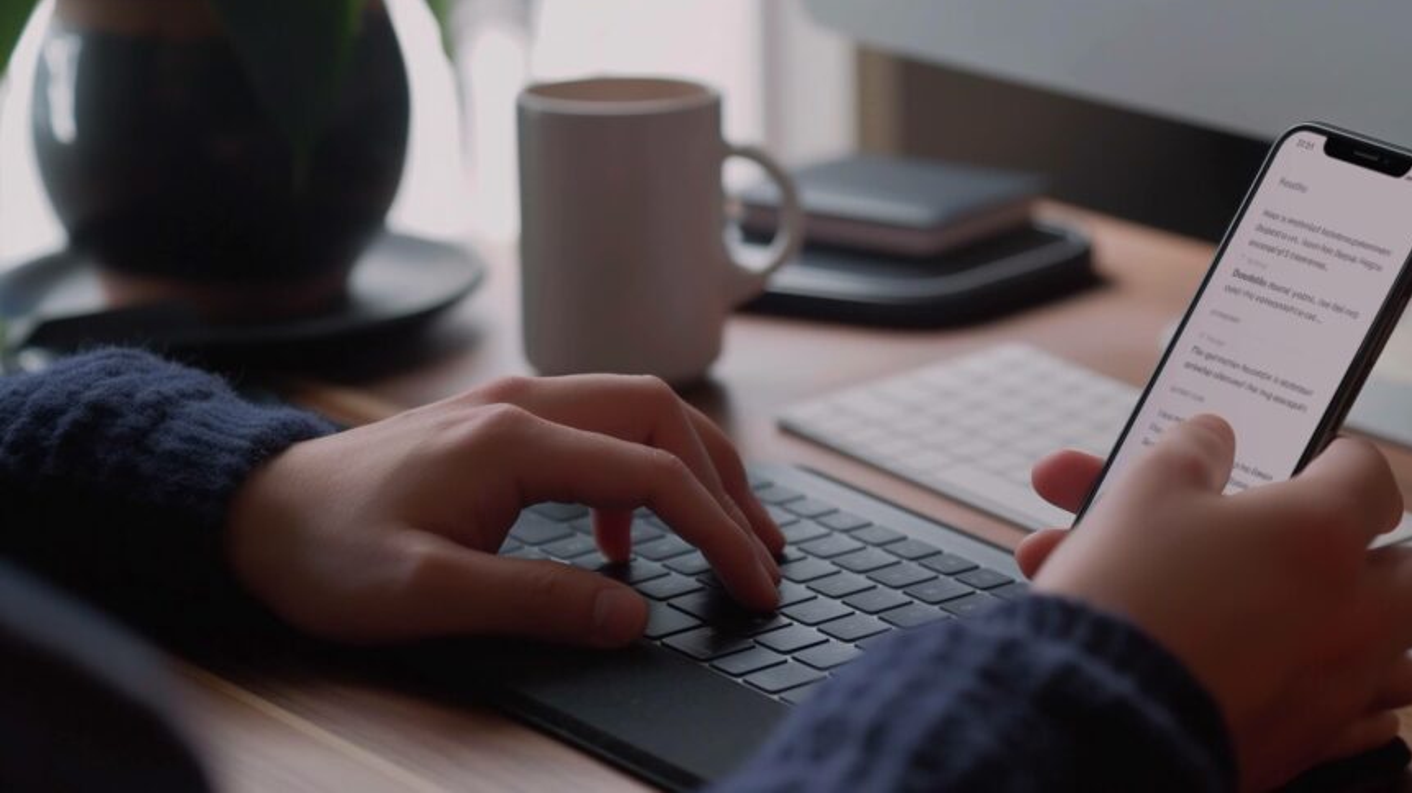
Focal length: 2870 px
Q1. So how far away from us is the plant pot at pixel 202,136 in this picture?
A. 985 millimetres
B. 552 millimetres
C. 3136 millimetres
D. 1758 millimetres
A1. A

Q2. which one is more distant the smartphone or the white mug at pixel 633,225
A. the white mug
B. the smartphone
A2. A

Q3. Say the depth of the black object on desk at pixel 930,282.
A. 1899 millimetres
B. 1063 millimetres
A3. B

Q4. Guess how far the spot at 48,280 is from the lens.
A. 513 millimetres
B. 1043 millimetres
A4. B

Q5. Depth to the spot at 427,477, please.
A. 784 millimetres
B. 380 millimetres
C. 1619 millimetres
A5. A

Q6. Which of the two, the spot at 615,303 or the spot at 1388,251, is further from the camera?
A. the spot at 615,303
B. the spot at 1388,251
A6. A

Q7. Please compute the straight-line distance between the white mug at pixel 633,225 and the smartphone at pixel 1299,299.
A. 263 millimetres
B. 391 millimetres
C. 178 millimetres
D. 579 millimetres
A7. A

